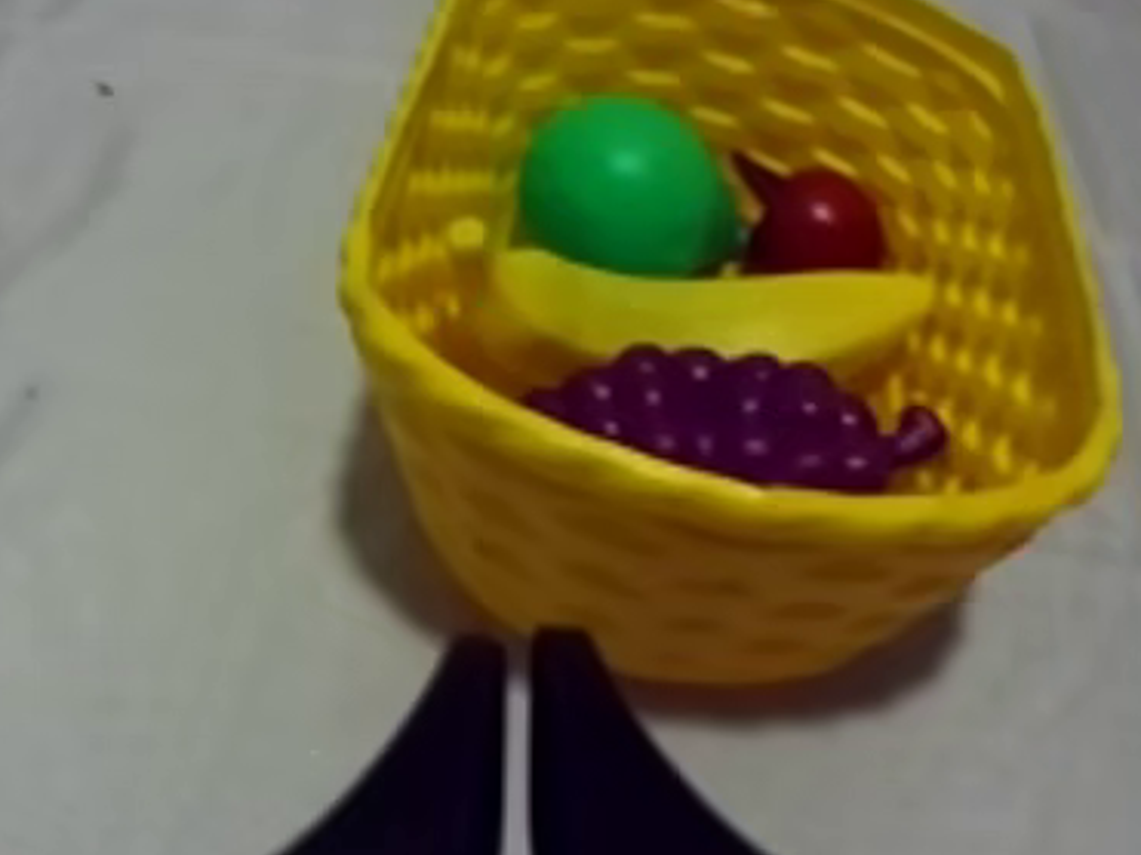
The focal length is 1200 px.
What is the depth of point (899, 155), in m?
0.39
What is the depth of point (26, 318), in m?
0.35
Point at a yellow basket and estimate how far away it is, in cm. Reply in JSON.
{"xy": [730, 579], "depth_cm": 24.8}
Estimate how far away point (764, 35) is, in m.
0.39
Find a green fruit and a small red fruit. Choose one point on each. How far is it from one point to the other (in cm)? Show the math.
Green fruit: at (622, 182), depth ~ 36.0 cm
Small red fruit: at (822, 226), depth ~ 38.5 cm
Offset in the image plane ~ 6.7 cm
Depth offset = 38.5 - 36.0 = 2.5 cm
Distance = sqrt(offset in the image plane**2 + depth offset**2) = sqrt(6.7**2 + 2.5**2) = 7.2 cm
